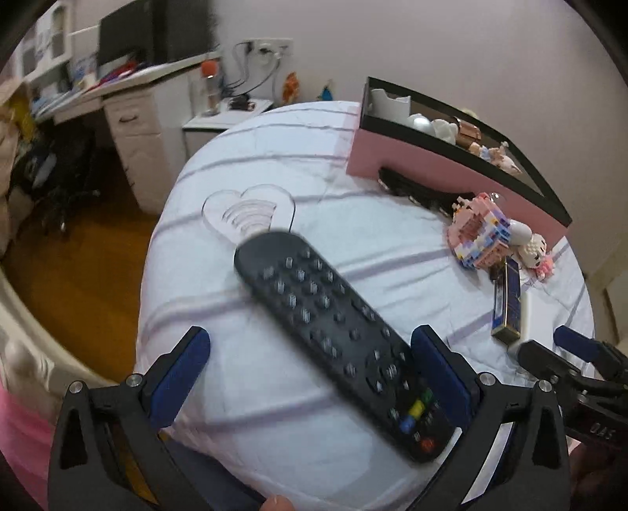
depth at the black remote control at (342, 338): 100 millimeters
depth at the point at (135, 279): 848 millimeters
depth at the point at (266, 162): 191 millimeters
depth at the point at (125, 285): 825 millimeters
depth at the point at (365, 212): 170 millimeters
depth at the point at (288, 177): 183 millimeters
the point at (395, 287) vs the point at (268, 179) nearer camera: the point at (395, 287)
